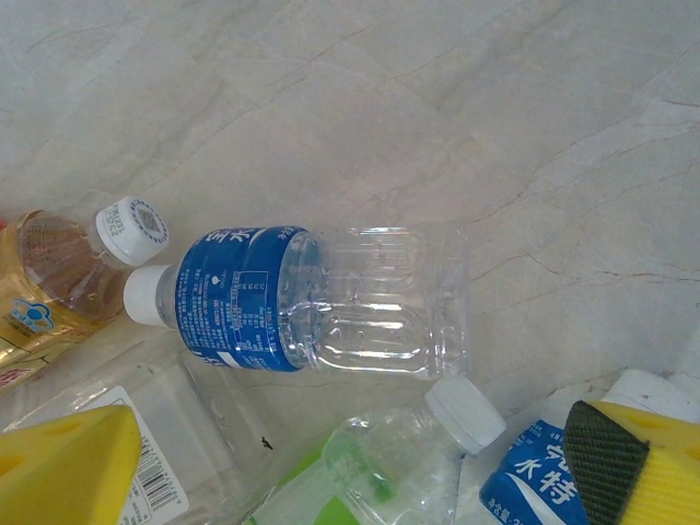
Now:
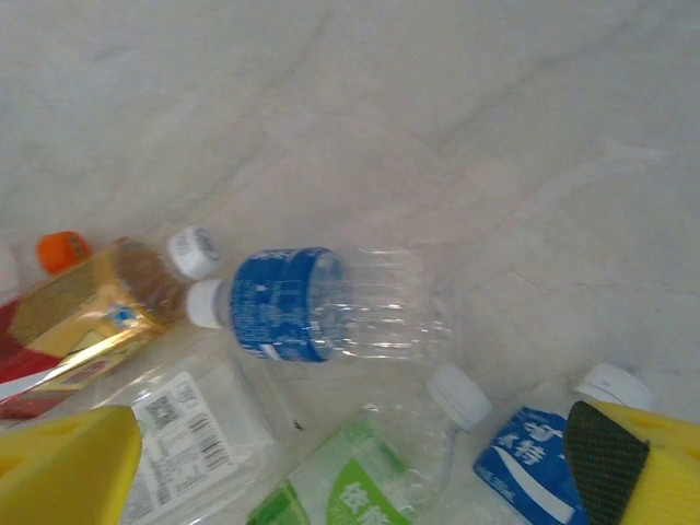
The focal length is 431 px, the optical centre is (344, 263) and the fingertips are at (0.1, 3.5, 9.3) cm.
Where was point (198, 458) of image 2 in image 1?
[138, 495]
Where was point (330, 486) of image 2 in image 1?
out of view
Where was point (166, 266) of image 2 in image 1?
[94, 249]
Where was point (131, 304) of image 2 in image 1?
[44, 300]
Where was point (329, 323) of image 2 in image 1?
[305, 326]
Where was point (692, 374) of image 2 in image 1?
out of view
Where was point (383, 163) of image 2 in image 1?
[370, 121]
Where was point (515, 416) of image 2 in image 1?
[528, 430]
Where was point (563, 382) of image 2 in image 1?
[585, 389]
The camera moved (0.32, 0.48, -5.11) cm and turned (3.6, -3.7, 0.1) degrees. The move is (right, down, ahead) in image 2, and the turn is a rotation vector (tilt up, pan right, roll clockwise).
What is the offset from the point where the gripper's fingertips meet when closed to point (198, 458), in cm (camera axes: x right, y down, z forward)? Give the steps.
In image 1: (138, 495)
Lens distortion: small
Corrected for the turn = (138, 495) rotated by (-3.6, 3.7, -0.1) degrees = (165, 524)
Disparity in y = 524 - 458 = 66 px
Pixels from centre = 524 - 263 = 261 px
Depth = (focal length * move down - pixels from centre * move ahead) / disparity = (431 * 0.48 - 261 * (-5.11)) / 66 = (206.88 - (-1333.71)) / 66 = 1540.59 / 66 = 23.3 cm
Right of the camera = (x - centre x) * depth / focal length = (198 - 344) * 23.3 / 431 = -7.9 cm
Down from the camera = (y - centre y) * depth / focal length = (458 - 263) * 23.3 / 431 = 10.5 cm
From the fingertips = (right, down, depth) - fingertips = (-7.9, 10.5, 23.3) - (0.1, 3.5, 9.3) = (-8.0, 7.0, 14.0) cm
Is that point where the fingertips would close? no
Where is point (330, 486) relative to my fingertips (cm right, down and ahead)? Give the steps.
In image 1: out of view, so can't triangulate
Estimated depth ≈ 21.0 cm
Right of the camera = (x - centre x) * depth / focal length = (330 - 344) * 21.0 / 431 = -0.7 cm
Down from the camera = (y - centre y) * depth / focal length = (486 - 263) * 21.0 / 431 = 10.9 cm
From the fingertips = (right, down, depth) - fingertips = (-0.7, 10.9, 21.0) - (0.1, 3.5, 9.3) = (-0.8, 7.4, 11.7) cm
Is that point where the fingertips would close? no
